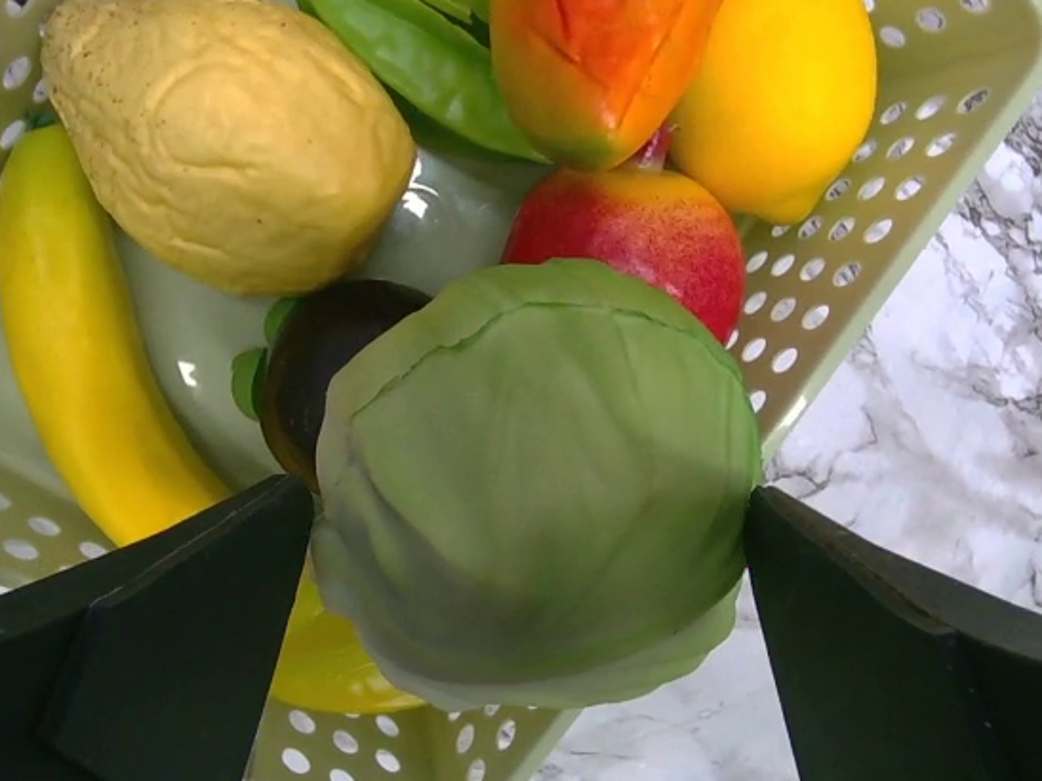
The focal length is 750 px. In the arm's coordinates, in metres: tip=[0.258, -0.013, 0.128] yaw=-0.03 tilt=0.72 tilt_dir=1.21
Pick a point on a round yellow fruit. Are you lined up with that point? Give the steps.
Round yellow fruit: at (772, 117)
Spot straight below the gripper: (520, 505)
Offset right in the image ≈ 0.083 m
Offset up in the image ≈ 0.087 m
Image right, in the arm's axes = (cos(yaw), sin(yaw)) = (cos(-0.03), sin(-0.03)) = (1.000, -0.030)
Image up, in the arm's axes = (-sin(yaw), cos(yaw)) = (0.030, 1.000)
Move = offset right · image right + offset up · image up = 0.083 · (1.000, -0.030) + 0.087 · (0.030, 1.000) = (0.086, 0.085) m
New position = tip + move = (0.258, -0.013) + (0.086, 0.085) = (0.344, 0.072) m
Length of the move = √(0.086² + 0.085²) = 0.121 m
Lined up (within 0.02 m)? 0.121 ≥ 0.02, so no
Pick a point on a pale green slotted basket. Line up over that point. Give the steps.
Pale green slotted basket: at (968, 16)
Spot straight below the gripper: (520, 505)
Offset right in the image ≈ 0.139 m
Offset up in the image ≈ 0.114 m
Image right, in the arm's axes = (cos(yaw), sin(yaw)) = (cos(-0.03), sin(-0.03)) = (1.000, -0.030)
Image up, in the arm's axes = (-sin(yaw), cos(yaw)) = (0.030, 1.000)
Move = offset right · image right + offset up · image up = 0.139 · (1.000, -0.030) + 0.114 · (0.030, 1.000) = (0.142, 0.110) m
New position = tip + move = (0.258, -0.013) + (0.142, 0.110) = (0.400, 0.097) m
Length of the move = √(0.142² + 0.110²) = 0.180 m
Lined up to begin with (within 0.02 m)? 0.180 ≥ 0.02, so no
